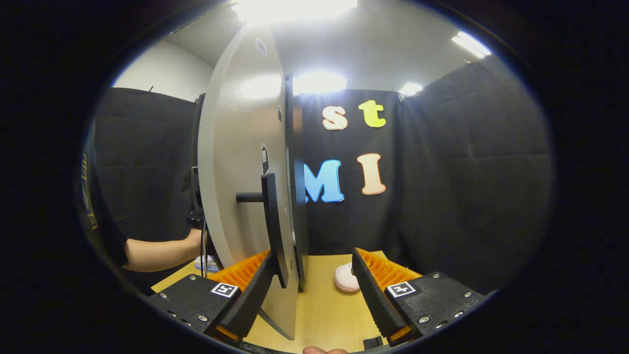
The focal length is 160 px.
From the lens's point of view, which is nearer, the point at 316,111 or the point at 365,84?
the point at 316,111

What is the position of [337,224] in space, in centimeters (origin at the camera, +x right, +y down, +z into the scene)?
(14.4, 32.1, 96.8)

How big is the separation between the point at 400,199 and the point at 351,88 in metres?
1.053

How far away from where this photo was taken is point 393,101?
3.384 ft

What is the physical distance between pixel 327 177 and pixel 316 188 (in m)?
0.101

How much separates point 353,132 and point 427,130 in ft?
1.708

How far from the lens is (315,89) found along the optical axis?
1073 mm

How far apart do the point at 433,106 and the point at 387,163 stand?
55.4cm

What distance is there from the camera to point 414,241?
0.810 metres

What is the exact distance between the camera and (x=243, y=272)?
95mm

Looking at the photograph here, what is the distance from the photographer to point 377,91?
105.2 centimetres

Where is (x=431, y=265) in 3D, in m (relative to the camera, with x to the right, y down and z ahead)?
(0.714, 0.587, 0.633)

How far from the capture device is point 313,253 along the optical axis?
0.962 m

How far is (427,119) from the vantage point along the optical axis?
0.751m

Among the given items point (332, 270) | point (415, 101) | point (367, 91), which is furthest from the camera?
point (367, 91)

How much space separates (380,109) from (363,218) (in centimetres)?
92.3

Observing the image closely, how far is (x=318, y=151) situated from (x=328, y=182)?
9.57 inches

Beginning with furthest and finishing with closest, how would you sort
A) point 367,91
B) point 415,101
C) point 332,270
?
point 367,91
point 415,101
point 332,270

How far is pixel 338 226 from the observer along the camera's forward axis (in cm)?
96.7

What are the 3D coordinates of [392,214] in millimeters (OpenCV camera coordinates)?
(517, 252, 942)

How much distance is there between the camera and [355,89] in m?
1.066

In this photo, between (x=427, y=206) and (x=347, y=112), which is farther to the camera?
(x=347, y=112)
